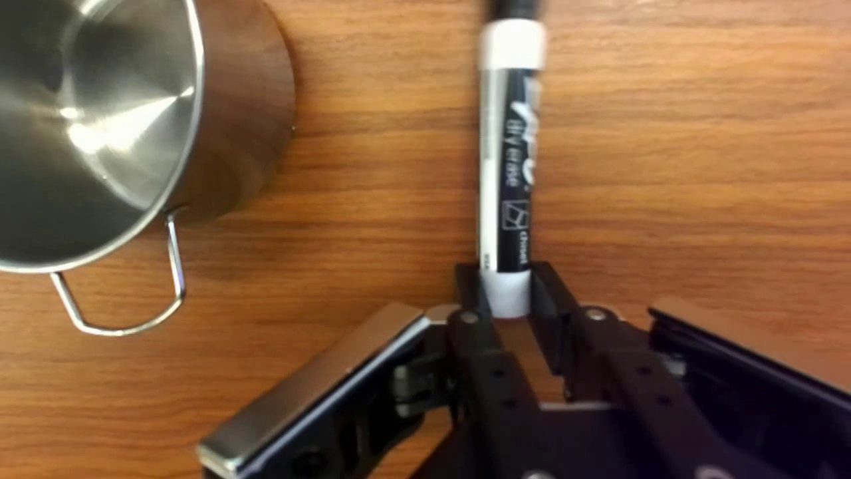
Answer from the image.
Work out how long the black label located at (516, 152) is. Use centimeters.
6.3 centimeters
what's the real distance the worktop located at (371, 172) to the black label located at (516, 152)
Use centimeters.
5.3 centimeters
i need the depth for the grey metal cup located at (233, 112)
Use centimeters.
12.4 centimeters
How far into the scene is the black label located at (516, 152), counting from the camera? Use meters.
0.152 meters
